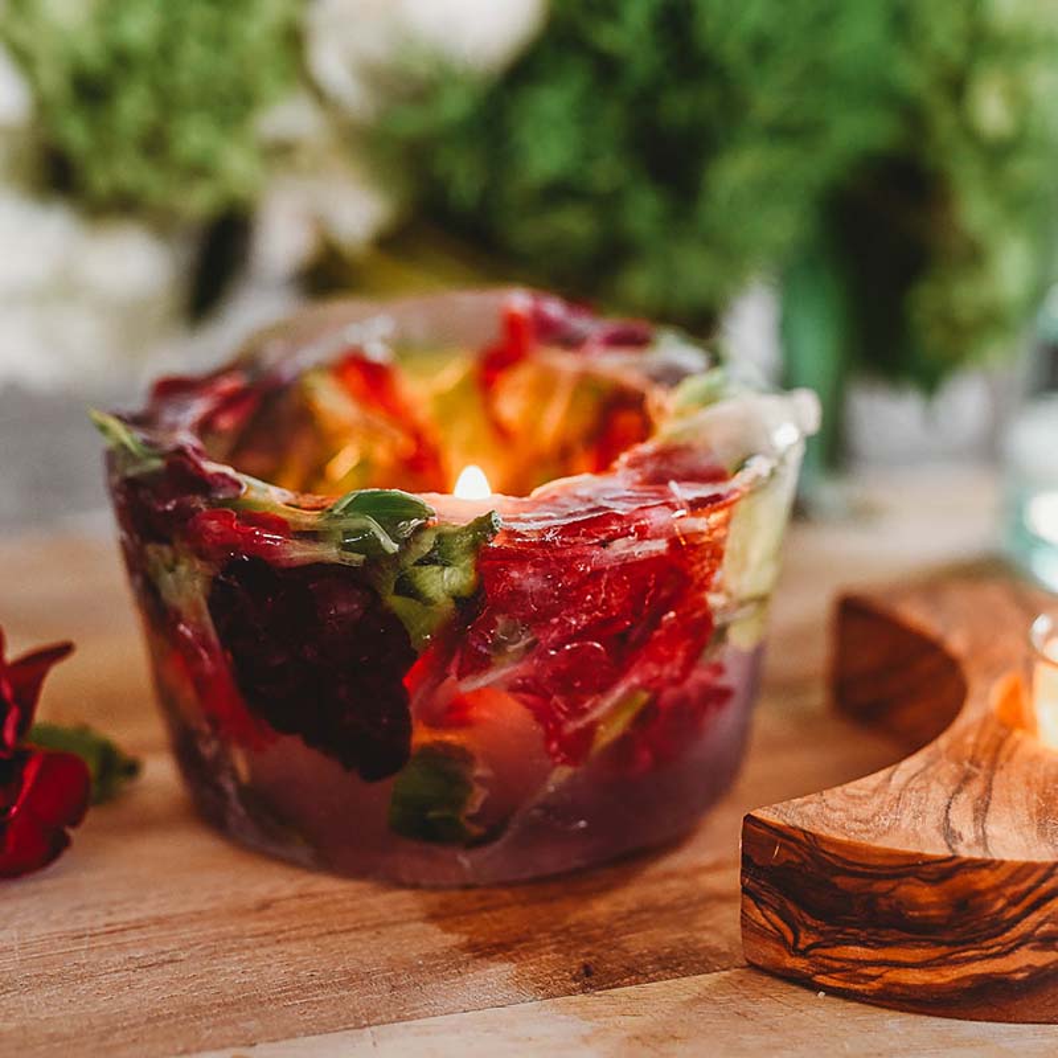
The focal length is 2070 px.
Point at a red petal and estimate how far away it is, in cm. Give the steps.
Position in the image: (53, 788)
Edges: (48, 750), (58, 825)
Apparent size = √((58 - 48)² + (825 - 750)²) = 76 px
Real size ≈ 1.6 cm
Distance = focal length × real size / apparent size = 2070 × 1.6 / 76 = 43.6 cm
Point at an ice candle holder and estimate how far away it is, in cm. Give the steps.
Position in the image: (460, 598)
Edges: (138, 603), (778, 556)
Apparent size = √((778 - 138)² + (603 - 556)²) = 642 px
Real size ≈ 12.8 cm
Distance = focal length × real size / apparent size = 2070 × 12.8 / 642 = 41.3 cm
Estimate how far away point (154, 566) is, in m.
0.41
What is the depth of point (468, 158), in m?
0.57
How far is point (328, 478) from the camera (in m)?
0.48
